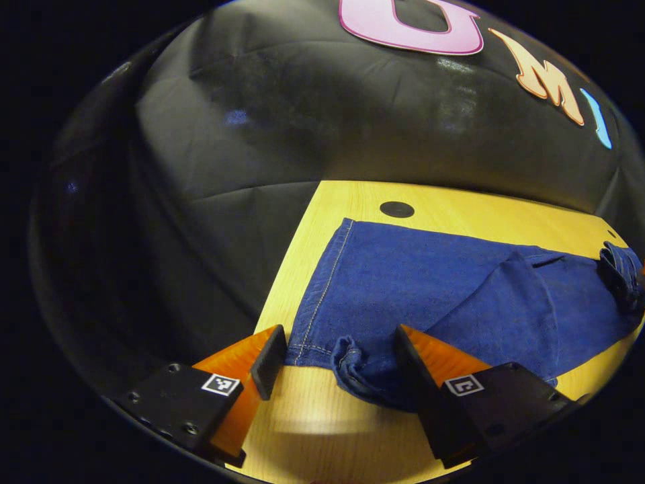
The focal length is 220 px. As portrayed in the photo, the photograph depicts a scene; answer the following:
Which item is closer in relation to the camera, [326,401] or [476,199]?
[326,401]

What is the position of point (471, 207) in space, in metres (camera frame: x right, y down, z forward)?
(0.266, -0.073, 0.316)

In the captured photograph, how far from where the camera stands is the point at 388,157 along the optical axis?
1.197 ft

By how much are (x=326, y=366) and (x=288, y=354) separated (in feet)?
0.10

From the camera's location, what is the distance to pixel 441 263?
0.20 meters

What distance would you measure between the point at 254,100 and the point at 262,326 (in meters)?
0.41

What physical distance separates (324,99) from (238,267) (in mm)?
502

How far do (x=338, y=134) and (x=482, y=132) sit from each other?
0.938 feet

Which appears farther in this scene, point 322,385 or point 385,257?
point 385,257

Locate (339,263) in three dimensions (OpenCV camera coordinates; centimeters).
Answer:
(1.8, 2.5, 22.0)

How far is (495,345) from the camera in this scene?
10.7 centimetres

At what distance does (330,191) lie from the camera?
0.39 m

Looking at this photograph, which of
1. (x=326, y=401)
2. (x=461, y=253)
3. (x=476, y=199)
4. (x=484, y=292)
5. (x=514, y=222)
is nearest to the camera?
(x=326, y=401)

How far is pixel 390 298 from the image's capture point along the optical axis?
0.17m

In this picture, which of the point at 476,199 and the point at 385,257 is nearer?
the point at 385,257

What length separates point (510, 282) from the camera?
0.488ft

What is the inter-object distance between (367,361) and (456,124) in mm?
435

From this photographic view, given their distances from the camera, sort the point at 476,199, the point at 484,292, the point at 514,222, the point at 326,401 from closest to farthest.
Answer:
the point at 326,401
the point at 484,292
the point at 514,222
the point at 476,199

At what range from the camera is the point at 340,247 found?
0.24 meters

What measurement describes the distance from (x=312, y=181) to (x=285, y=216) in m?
0.11

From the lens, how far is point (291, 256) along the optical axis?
247mm

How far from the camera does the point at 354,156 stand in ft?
1.23

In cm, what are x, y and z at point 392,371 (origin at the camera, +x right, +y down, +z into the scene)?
(4.4, 9.8, 11.3)
